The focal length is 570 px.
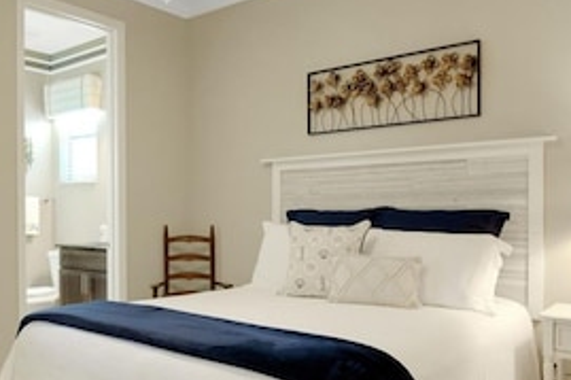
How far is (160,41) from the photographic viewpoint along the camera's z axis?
440cm

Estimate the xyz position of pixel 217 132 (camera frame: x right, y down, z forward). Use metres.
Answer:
(-0.55, -0.43, 4.42)

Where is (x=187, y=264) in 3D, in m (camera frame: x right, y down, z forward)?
(-0.78, 0.58, 4.37)

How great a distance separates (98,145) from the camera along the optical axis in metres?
5.56

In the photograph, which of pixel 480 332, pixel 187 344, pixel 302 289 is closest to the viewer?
pixel 187 344

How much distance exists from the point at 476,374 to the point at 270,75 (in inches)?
103

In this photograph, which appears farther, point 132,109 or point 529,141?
point 132,109

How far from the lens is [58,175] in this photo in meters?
5.90

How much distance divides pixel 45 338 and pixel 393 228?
6.27 feet

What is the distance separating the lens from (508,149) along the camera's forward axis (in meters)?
3.21

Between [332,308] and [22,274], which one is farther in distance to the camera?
[22,274]

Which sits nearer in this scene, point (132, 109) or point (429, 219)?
point (429, 219)

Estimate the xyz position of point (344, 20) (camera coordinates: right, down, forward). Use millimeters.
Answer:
(342, -1077, 3835)

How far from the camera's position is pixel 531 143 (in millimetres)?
3137

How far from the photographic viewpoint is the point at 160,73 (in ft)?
14.4

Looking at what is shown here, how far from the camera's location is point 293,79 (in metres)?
4.04

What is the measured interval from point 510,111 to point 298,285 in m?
1.45

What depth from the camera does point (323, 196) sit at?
3.79 m

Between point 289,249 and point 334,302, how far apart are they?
1.67 feet

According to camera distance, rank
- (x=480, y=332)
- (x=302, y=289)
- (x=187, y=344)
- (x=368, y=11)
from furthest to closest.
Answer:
(x=368, y=11)
(x=302, y=289)
(x=480, y=332)
(x=187, y=344)

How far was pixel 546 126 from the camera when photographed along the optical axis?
125 inches

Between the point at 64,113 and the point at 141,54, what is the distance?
1.96 meters

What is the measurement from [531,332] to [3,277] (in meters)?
2.86
